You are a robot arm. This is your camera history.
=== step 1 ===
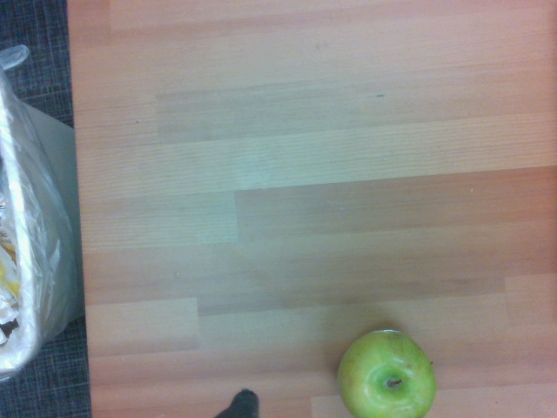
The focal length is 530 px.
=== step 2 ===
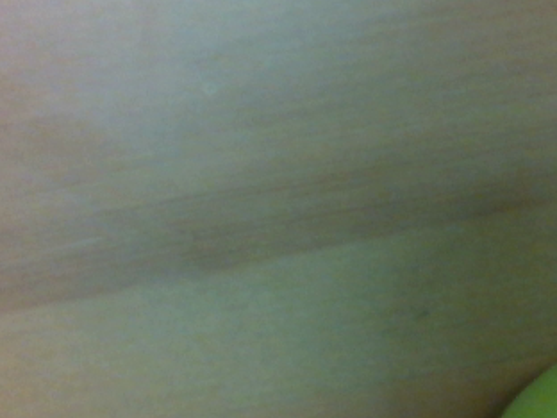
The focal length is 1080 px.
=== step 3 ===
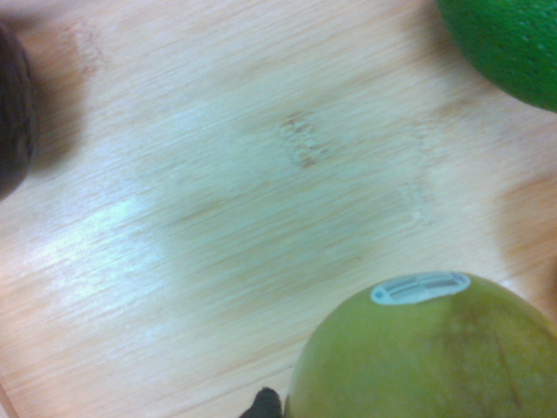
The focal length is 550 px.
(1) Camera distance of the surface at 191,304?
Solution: 20.6 cm
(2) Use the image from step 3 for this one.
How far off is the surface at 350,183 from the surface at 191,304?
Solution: 7.4 cm
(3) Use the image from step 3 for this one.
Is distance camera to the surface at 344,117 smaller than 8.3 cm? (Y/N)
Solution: N
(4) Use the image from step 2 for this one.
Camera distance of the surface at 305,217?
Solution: 18.0 cm
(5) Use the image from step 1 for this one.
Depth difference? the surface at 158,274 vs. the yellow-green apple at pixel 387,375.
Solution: 5.9 cm
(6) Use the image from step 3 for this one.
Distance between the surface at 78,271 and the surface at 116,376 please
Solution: 4.2 cm
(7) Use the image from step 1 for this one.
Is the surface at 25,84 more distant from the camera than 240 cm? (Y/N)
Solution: N
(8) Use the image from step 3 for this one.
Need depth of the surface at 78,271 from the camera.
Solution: 20.1 cm
